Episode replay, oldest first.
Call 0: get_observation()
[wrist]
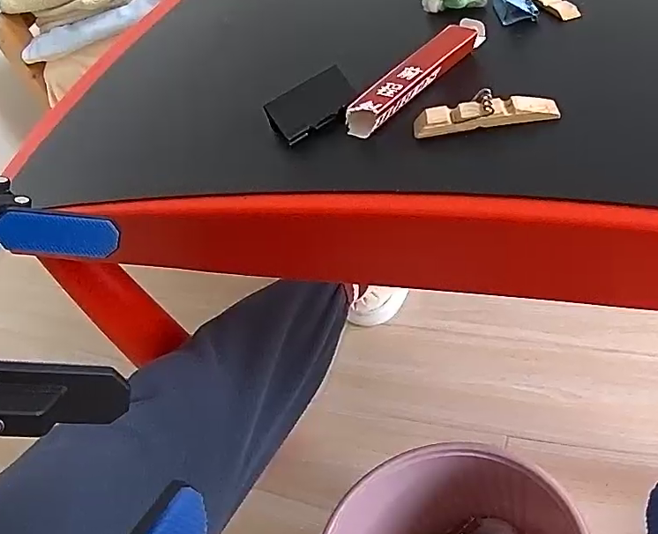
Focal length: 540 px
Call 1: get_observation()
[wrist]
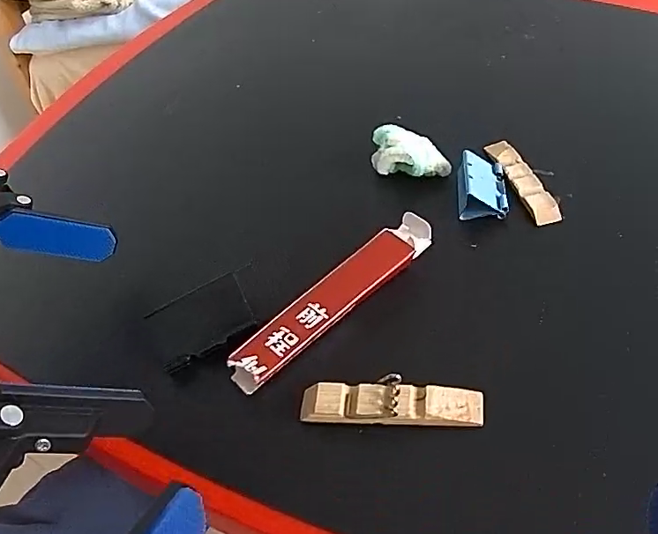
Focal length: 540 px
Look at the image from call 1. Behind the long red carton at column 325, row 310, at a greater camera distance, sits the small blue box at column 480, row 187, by 3.4 cm.
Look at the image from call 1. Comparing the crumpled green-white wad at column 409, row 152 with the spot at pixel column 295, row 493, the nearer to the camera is the spot at pixel column 295, row 493.
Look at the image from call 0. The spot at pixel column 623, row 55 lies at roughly 21.7 cm from the camera.
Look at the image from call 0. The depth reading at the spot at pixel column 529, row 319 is 68.0 cm.
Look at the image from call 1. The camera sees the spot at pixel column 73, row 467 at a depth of 35.8 cm.
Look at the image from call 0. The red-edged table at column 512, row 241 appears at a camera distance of 18.5 cm.
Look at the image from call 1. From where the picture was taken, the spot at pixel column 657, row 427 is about 14.5 cm away.
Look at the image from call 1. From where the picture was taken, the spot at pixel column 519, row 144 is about 25.5 cm away.
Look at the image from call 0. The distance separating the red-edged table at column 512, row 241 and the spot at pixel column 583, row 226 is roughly 2.7 cm.
